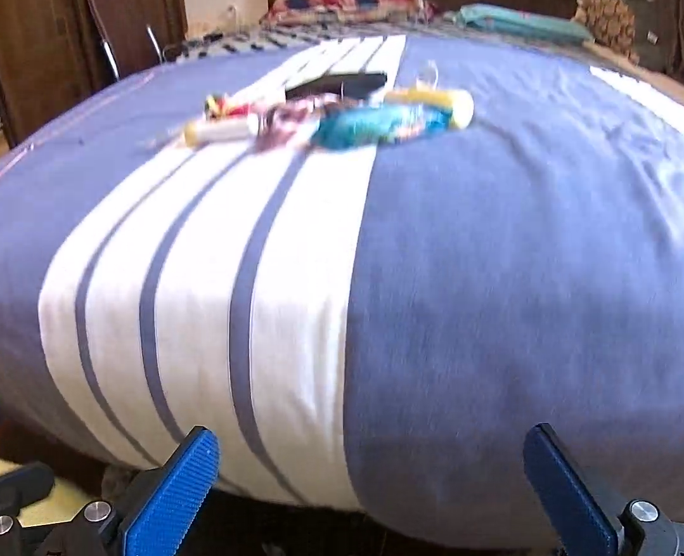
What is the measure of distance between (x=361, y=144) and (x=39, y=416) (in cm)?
33.9

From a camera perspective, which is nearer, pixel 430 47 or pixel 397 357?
pixel 397 357

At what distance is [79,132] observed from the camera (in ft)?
1.576

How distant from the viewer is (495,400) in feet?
0.465

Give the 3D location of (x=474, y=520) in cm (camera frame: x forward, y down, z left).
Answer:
(17.0, 12.8, -7.0)

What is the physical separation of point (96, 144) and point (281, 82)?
25.4 centimetres

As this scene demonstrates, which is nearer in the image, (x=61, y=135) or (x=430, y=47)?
(x=61, y=135)

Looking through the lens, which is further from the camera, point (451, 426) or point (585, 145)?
point (585, 145)

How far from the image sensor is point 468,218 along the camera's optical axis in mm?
180

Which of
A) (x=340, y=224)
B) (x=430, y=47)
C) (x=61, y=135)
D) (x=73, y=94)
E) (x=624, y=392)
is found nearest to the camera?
(x=624, y=392)

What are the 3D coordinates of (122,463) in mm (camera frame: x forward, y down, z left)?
(259, 146, 186)

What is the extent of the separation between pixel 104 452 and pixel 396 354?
25.8 centimetres

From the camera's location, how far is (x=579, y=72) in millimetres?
620

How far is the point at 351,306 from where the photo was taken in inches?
6.21

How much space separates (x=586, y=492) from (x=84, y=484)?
73.5cm

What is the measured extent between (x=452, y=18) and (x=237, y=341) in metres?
1.641

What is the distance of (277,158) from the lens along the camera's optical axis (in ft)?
0.832

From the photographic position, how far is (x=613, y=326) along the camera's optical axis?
0.138 meters

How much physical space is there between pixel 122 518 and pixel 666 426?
0.679 ft

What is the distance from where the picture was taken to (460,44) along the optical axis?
0.717 metres

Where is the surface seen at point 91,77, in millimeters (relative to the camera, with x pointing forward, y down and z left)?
(1284, -909, 1095)

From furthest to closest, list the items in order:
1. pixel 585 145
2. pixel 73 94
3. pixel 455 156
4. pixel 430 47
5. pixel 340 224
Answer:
pixel 73 94
pixel 430 47
pixel 585 145
pixel 455 156
pixel 340 224

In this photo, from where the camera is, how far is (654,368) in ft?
0.423
